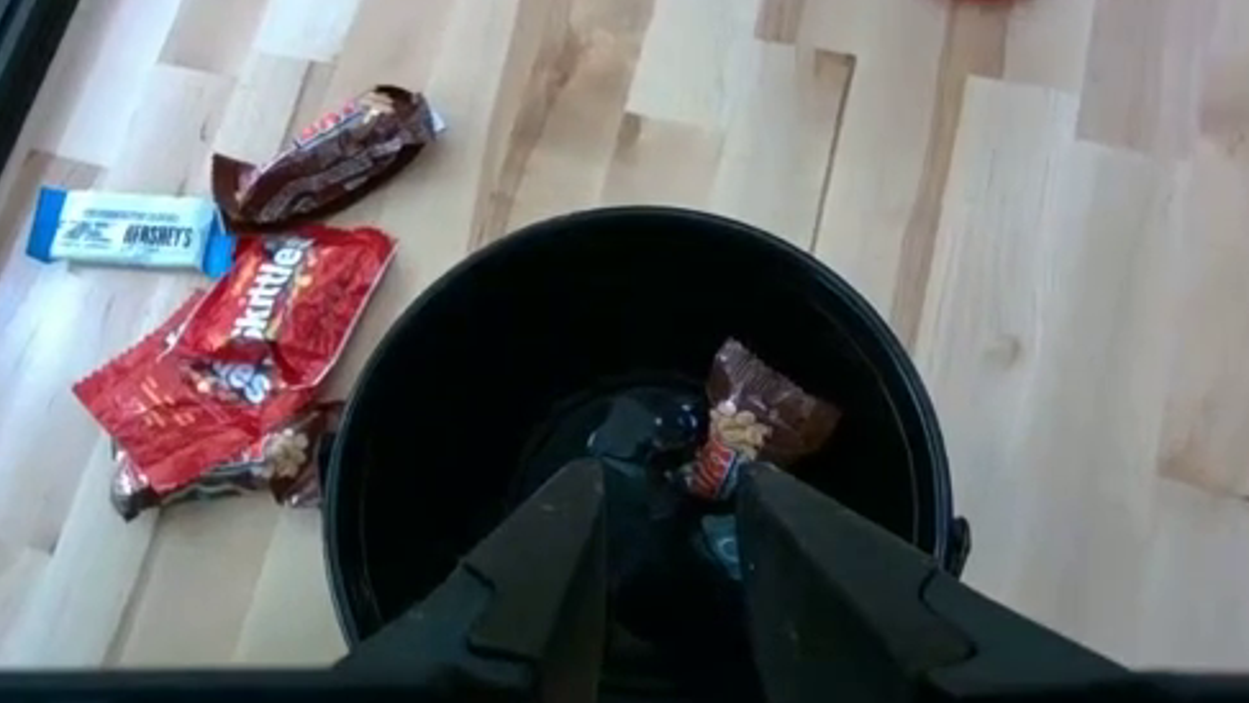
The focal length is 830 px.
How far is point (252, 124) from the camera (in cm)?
36.6
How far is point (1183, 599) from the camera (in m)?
0.278
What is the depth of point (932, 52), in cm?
33.5
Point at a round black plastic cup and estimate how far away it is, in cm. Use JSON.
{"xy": [586, 314], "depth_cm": 26.2}
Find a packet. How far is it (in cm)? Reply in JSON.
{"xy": [775, 422], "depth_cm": 24.0}
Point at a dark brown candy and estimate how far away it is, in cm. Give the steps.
Position in the image: (365, 139)
Endpoints: (218, 207), (433, 116)
Size in the image = √((433 − 218)² + (207 − 116)²) = 233 px
Actual size ≈ 9.4 cm
Depth = focal length × actual size ÷ size in the image = 830 × 9.4 ÷ 233 = 33.5 cm
